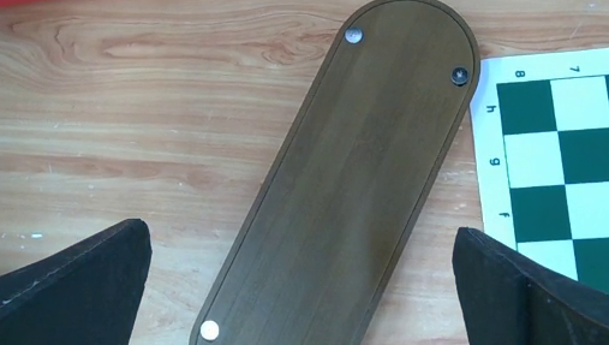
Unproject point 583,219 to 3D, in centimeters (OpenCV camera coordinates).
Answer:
(18.6, 3.1, 33.6)

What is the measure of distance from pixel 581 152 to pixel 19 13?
43.8 cm

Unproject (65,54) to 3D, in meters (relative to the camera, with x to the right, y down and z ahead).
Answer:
(-0.186, -0.092, 0.406)

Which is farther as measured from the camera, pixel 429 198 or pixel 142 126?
pixel 142 126

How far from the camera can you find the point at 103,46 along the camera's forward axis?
1.322ft

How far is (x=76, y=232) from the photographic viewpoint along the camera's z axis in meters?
0.383

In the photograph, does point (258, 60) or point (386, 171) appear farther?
point (258, 60)

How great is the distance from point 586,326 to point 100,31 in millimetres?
409

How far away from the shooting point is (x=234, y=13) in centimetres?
39.3

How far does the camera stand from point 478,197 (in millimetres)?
349

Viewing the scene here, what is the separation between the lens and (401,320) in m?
0.344

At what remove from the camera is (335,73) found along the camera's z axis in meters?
0.348

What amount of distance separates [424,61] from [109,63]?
238 mm

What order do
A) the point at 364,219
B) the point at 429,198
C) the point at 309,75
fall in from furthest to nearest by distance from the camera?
the point at 309,75
the point at 429,198
the point at 364,219

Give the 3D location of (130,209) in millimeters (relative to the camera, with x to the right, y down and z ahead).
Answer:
(-127, 27, 380)

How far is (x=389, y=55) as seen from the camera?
0.345 meters

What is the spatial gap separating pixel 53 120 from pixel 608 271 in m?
0.411

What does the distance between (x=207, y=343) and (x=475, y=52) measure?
10.14 inches

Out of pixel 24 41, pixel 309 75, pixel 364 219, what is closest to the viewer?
pixel 364 219

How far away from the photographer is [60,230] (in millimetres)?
385

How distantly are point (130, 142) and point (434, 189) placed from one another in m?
0.225

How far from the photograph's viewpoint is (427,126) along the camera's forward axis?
335 mm

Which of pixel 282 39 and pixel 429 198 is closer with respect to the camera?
pixel 429 198
